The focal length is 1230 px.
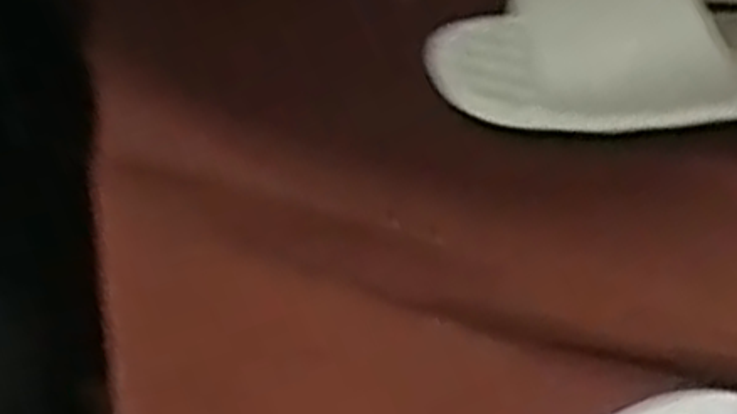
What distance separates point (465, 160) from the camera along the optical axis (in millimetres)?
543

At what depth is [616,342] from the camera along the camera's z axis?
44.9cm

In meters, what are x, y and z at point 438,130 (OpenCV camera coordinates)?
(0.032, -0.036, 0.569)

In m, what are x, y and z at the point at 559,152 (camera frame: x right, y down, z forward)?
(0.084, -0.024, 0.538)

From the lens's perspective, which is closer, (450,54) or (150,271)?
(150,271)

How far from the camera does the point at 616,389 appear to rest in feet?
1.424

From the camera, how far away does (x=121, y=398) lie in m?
0.460

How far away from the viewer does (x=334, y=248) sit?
19.41 inches

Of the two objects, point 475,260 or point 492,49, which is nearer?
point 475,260

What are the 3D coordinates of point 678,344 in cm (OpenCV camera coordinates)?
(11.2, 4.9, 44.8)

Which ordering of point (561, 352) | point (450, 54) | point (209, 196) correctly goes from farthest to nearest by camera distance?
point (450, 54) → point (209, 196) → point (561, 352)

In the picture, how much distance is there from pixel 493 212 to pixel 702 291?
0.089 metres

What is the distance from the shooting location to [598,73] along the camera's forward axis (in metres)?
0.541

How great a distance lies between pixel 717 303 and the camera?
18.24 inches

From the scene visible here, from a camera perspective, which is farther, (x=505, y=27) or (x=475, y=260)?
(x=505, y=27)

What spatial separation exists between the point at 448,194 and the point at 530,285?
0.222 feet

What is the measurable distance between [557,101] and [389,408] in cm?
17.4

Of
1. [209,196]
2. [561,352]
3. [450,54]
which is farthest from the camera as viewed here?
[450,54]

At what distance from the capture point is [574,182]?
51.9 centimetres

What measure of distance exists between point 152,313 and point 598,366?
0.169 m

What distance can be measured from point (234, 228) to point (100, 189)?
6.2 centimetres

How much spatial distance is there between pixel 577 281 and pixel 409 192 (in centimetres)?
9.0

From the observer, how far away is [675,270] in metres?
0.475
